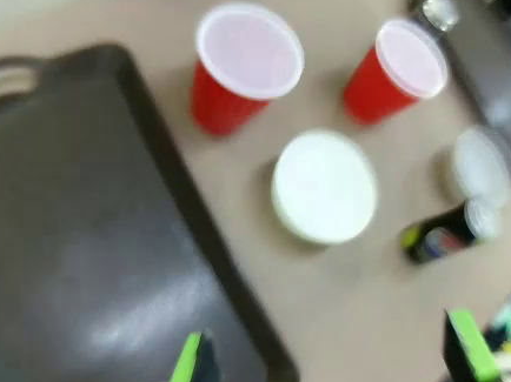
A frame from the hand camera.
The side of the image the cups must move toward to reach the tray at <48, 234> is the left.
Toward the tray at <48, 234>, the cups must move in the image in this vertical direction: down.
